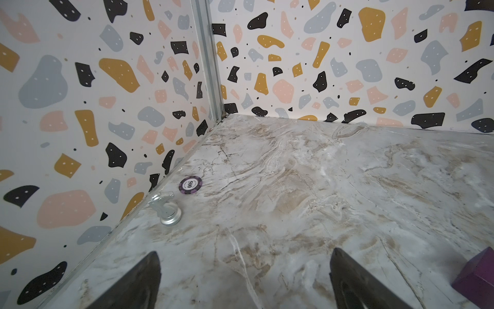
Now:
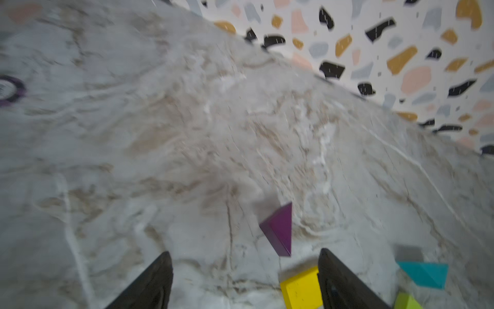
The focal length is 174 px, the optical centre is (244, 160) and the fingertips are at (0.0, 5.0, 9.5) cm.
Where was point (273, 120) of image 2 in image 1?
[393, 171]
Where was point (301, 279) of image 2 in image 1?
out of view
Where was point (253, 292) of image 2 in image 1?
out of view
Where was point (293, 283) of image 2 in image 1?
out of view
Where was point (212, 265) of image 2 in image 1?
out of view
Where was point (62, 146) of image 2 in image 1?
[228, 214]
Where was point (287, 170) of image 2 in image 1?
[444, 217]
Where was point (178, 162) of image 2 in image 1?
[318, 219]
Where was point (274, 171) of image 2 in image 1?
[428, 219]
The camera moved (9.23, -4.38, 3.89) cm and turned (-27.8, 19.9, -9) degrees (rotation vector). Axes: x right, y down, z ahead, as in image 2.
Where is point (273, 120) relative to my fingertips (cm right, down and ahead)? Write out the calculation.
Match in image 1: (393, 171)
Lens distortion: small
Corrected for the turn = (393, 171) rotated by (27.8, -19.9, 9) degrees = (318, 105)
Shift in x = 318 − 273 = 45 px
Pixels from centre = 318 − 244 = 74 px
Depth = (focal length × move right − pixels from centre × move ahead) / shift = (174 × 9.23 − 74 × 3.89) / 45 = (1606.02 − 287.86) / 45 = 1318.16 / 45 = 29.3 cm
Right of the camera ≈ 4.9 cm
Down from the camera ≈ -6.3 cm
Offset = (right, down, depth) − fingertips = (4.9, -6.3, 29.3) − (0.0, 5.0, 9.5) = (4.9, -11.3, 19.8) cm
If I closed now, would that point be between the fingertips? no
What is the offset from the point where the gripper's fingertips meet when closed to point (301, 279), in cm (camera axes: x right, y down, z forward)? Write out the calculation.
Match in image 1: out of view, so can't triangulate
Estimated depth ≈ 19.4 cm
Right of the camera ≈ 6.4 cm
Down from the camera ≈ 12.4 cm
Offset = (right, down, depth) − fingertips = (6.4, 12.4, 19.4) − (0.0, 5.0, 9.5) = (6.4, 7.4, 9.9) cm
If I closed now, would that point be between the fingertips? no
